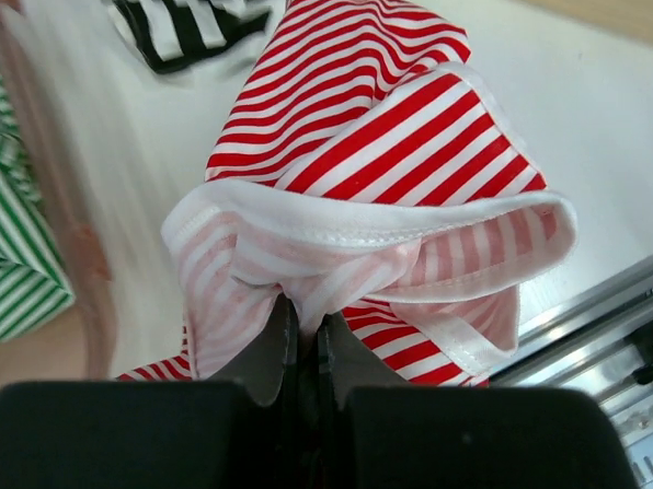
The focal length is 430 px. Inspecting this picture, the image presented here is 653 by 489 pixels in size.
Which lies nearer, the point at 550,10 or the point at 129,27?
the point at 129,27

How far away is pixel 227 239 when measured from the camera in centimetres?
13.7

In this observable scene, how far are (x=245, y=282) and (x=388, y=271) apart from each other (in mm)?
45

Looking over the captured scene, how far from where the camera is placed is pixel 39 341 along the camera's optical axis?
1.077ft

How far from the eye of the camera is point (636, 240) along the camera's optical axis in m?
0.383

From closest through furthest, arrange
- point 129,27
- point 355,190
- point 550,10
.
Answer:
point 355,190
point 129,27
point 550,10

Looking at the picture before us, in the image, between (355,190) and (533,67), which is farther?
(533,67)

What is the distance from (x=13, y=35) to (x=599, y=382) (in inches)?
20.16

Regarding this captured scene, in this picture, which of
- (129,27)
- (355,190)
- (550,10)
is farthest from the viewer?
(550,10)

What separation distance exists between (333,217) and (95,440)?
0.299 ft

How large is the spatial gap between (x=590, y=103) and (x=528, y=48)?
7.6 centimetres

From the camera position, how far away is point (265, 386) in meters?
0.074

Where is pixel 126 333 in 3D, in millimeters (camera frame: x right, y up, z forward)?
(-167, -74, 350)

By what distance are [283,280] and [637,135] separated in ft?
1.371

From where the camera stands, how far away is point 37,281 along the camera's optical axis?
0.293m

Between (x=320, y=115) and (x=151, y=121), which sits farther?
(x=151, y=121)

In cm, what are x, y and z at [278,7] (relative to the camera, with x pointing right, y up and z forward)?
(-4.4, 21.6, 39.0)

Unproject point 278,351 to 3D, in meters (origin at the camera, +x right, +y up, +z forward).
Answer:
(-0.011, -0.024, 0.094)

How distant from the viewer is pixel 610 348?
368 mm

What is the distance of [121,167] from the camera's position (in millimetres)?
370

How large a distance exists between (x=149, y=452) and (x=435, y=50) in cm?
15.9

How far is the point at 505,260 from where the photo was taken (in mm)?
139

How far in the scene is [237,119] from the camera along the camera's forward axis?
15.8 centimetres
